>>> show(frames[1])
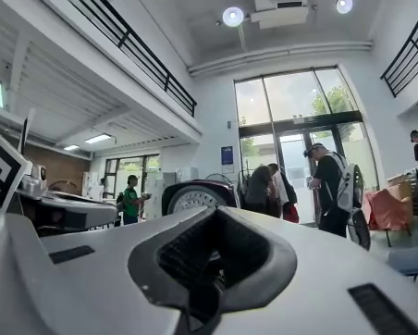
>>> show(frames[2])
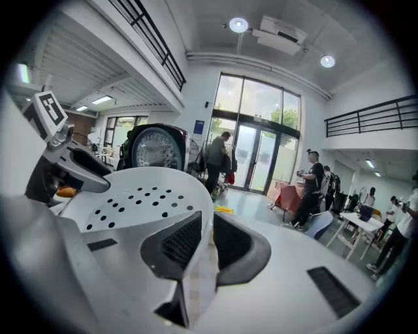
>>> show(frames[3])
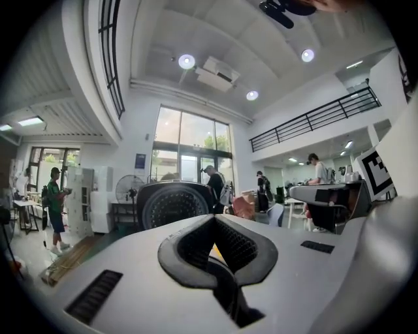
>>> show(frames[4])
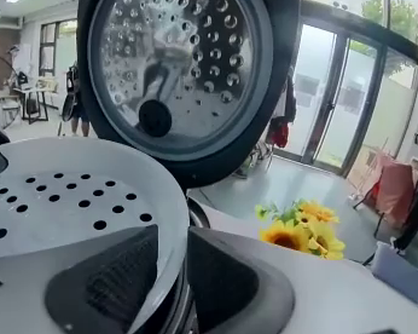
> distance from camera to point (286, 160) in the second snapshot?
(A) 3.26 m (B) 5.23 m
A
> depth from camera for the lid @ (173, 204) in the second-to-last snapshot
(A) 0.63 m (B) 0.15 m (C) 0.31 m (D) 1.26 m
C
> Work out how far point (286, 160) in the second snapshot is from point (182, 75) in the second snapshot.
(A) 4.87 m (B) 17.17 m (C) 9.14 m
A
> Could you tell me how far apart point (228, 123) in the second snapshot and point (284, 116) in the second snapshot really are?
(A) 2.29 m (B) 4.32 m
A
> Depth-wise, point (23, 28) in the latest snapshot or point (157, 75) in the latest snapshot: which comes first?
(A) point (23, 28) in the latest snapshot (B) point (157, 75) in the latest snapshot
B
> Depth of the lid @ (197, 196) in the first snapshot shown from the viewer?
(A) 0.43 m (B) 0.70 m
A
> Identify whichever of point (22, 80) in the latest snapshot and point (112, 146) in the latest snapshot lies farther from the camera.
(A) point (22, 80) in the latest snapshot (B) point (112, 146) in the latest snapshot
A
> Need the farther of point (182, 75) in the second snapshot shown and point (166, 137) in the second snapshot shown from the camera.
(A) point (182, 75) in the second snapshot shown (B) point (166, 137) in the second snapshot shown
A
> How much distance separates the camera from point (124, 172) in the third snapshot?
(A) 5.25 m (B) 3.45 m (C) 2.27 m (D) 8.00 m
C
